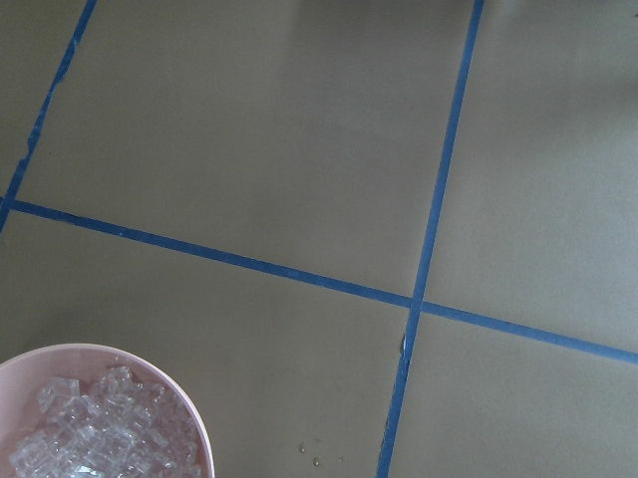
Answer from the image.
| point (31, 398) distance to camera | 37cm |
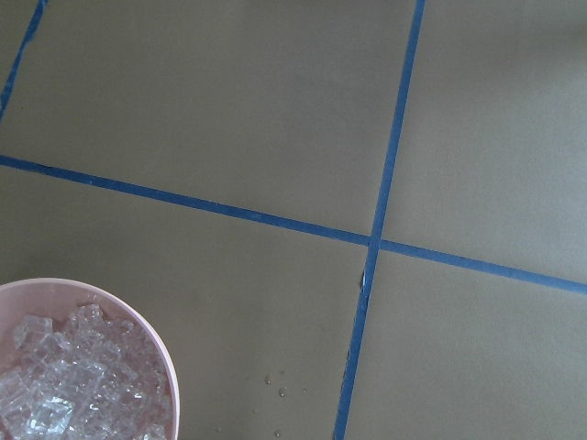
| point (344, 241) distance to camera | 42cm |
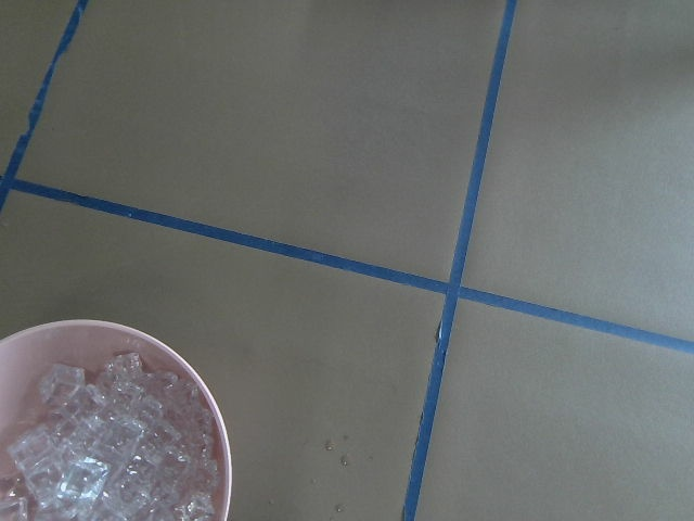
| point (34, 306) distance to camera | 42cm |
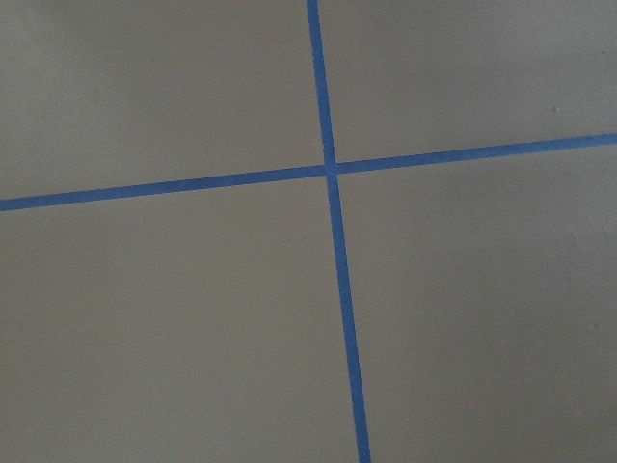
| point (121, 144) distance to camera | 40cm |
